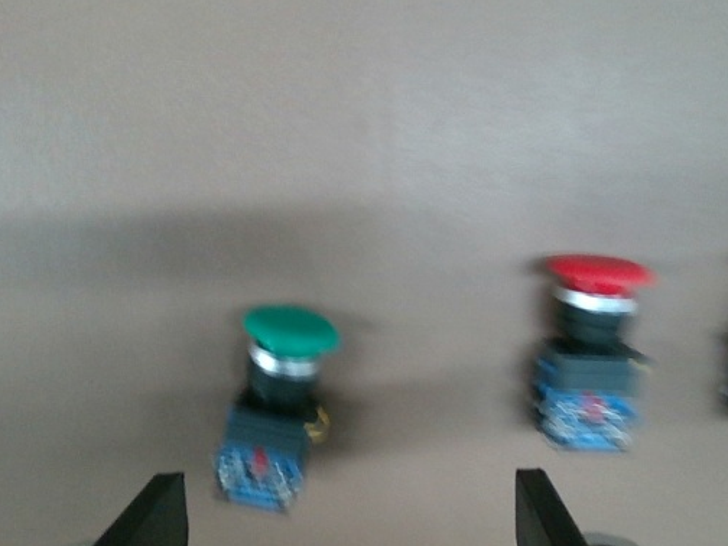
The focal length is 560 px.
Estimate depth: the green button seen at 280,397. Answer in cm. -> Approximately 21.9 centimetres.
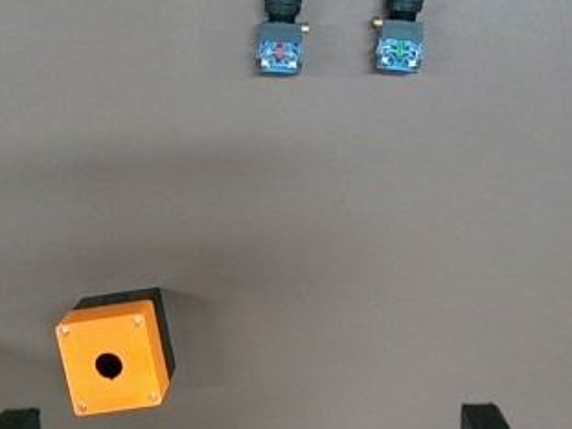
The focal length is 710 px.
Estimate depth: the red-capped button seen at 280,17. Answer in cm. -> Approximately 53.7 centimetres.
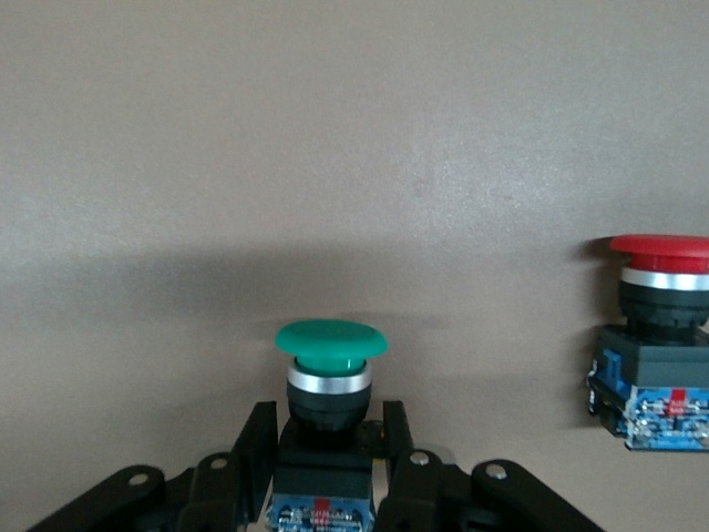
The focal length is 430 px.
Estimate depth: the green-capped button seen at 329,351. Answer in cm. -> Approximately 13.7 centimetres.
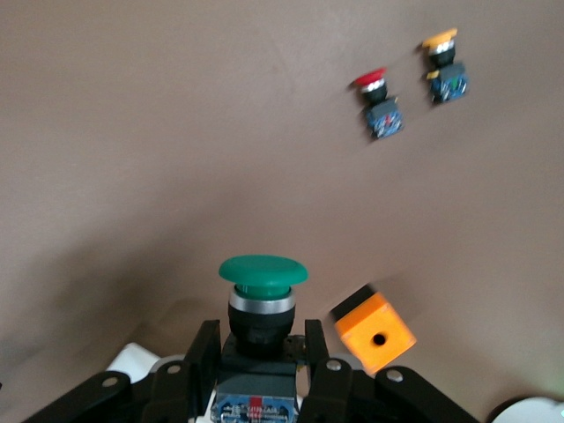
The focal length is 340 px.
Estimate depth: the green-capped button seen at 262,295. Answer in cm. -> Approximately 14.4 centimetres.
